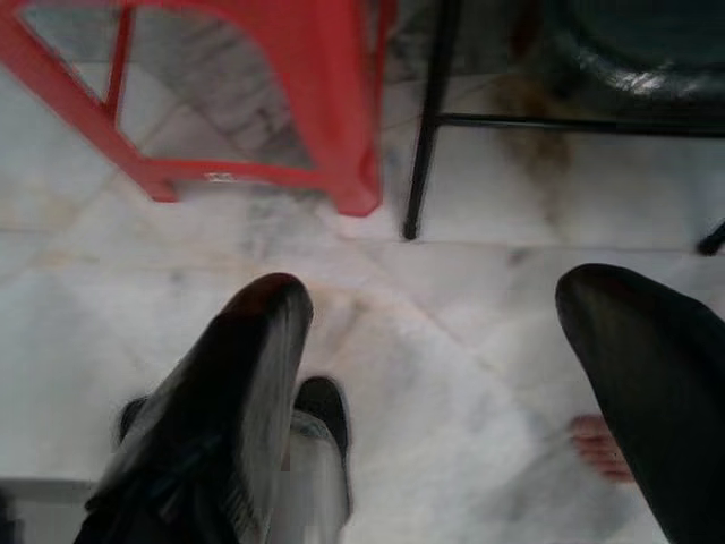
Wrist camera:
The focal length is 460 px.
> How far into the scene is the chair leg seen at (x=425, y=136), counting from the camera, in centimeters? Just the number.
50
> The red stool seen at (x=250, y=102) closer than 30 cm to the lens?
Nope
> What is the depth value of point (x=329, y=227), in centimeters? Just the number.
65
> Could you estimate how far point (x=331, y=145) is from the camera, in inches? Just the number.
18
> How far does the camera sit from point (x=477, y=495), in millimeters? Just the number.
605
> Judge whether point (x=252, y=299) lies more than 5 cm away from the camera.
Yep
